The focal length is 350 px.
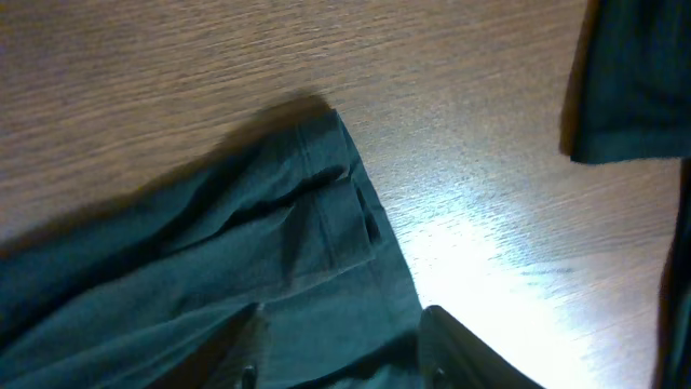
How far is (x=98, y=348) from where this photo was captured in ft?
0.68

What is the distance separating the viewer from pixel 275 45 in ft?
0.61

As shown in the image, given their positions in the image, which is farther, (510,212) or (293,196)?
(510,212)

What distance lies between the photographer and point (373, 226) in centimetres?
22.7

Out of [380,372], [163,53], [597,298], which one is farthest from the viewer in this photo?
[597,298]

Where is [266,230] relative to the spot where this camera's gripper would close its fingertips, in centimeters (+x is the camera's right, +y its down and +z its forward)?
(-4.6, -1.2, 11.6)

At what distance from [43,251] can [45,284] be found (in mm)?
20

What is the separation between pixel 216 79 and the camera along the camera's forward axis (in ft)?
0.60

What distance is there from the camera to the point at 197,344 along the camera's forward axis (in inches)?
8.90

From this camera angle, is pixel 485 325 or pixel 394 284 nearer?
pixel 394 284

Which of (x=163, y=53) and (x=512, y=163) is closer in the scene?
(x=163, y=53)

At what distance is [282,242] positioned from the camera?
21.5 cm

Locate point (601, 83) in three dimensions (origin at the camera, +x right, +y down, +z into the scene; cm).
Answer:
(16.9, -7.1, 22.5)

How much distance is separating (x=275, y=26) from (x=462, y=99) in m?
0.12

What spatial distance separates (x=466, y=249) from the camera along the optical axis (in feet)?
0.83

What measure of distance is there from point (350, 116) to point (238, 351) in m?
0.16

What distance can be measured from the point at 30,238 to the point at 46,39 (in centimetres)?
10.4

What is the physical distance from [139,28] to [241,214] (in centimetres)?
10.7

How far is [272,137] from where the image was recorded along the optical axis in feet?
0.65

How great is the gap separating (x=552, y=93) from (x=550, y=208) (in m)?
0.08

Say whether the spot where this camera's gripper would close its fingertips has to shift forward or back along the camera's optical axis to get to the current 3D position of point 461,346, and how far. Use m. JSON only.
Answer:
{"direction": "back", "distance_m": 0.026}

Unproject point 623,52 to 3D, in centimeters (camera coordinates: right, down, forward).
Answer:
(18.1, -9.1, 22.3)

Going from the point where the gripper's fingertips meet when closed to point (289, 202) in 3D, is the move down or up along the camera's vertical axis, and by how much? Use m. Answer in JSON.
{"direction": "up", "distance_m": 0.029}

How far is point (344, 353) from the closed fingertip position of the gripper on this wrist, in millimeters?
180

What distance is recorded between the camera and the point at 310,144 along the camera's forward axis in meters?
0.20

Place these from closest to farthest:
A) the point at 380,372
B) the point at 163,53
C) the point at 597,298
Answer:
the point at 163,53 → the point at 380,372 → the point at 597,298

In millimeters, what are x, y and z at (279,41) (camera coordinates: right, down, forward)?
(-34, -80, 185)
